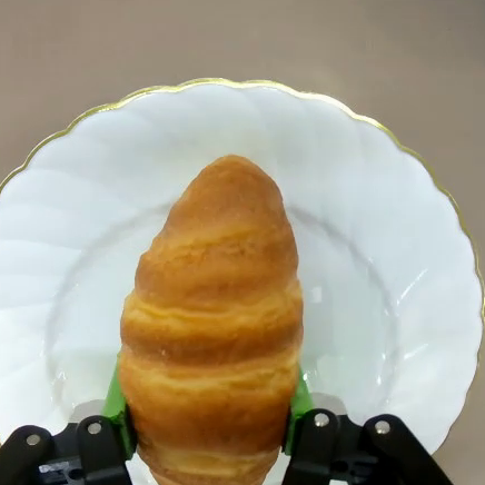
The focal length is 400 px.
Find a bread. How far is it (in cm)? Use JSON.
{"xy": [211, 318], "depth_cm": 10.5}
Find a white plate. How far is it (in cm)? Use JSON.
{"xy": [394, 298], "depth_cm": 13.6}
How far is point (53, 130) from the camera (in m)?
0.140
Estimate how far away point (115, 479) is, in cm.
8.2
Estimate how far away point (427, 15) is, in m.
0.114
